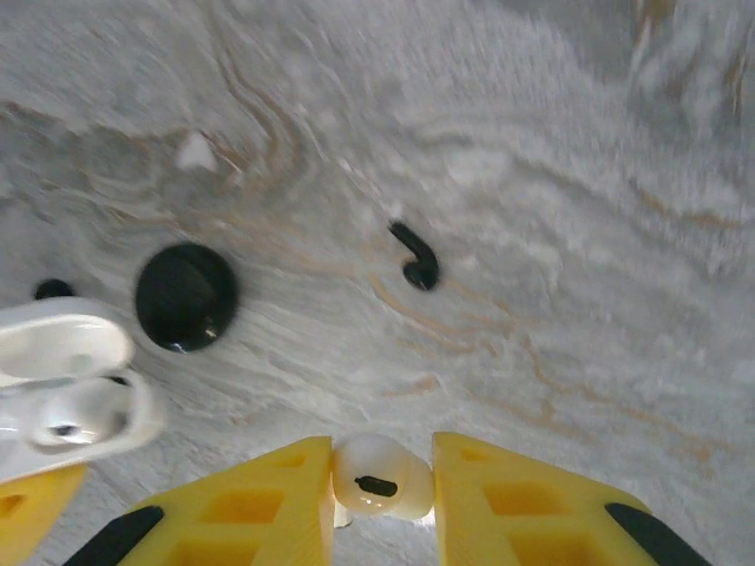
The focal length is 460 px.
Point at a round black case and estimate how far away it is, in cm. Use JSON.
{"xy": [184, 298], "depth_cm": 19.8}
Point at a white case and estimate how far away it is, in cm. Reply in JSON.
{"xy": [65, 377], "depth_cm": 11.2}
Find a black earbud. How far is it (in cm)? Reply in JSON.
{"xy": [424, 268], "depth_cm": 17.8}
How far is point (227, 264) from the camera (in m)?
0.209
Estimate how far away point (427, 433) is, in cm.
18.5
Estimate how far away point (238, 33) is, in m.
0.214
